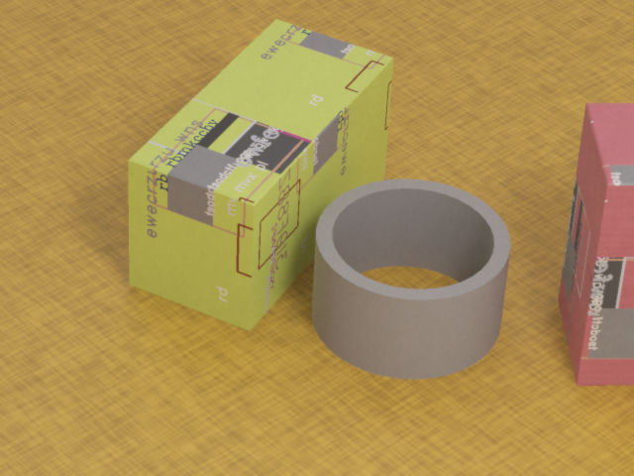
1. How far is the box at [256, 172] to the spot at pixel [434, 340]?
They're about 11.3 cm apart.
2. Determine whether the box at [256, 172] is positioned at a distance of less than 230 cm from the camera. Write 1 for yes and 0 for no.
1
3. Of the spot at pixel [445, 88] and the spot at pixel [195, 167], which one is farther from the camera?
The spot at pixel [445, 88], I'd say.
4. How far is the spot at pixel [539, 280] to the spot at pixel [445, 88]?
16.8 cm or so.
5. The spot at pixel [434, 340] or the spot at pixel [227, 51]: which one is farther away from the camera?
The more distant is the spot at pixel [227, 51].
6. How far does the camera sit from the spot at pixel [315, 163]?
It's about 108.2 cm away.
